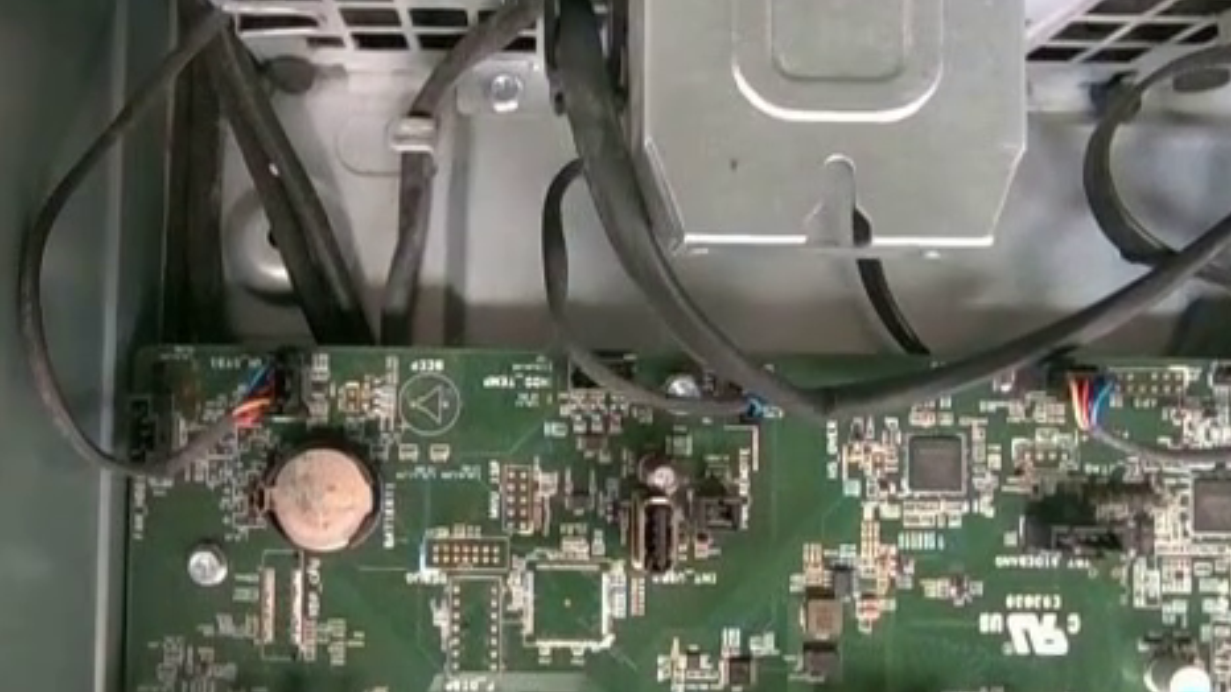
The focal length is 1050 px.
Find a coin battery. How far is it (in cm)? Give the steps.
Location: (323, 492)
Edge pixels: (279, 459), (366, 532)
Size in pixels = √((366 − 279)² + (532 − 459)²) = 114 px
Real size ≈ 2.2 cm
Distance from the camera = focal length × real size ÷ size in pixels = 1050 × 2.2 ÷ 114 = 20.3 cm
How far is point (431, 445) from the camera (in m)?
0.211
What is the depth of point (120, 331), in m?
0.207
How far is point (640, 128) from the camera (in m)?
0.133
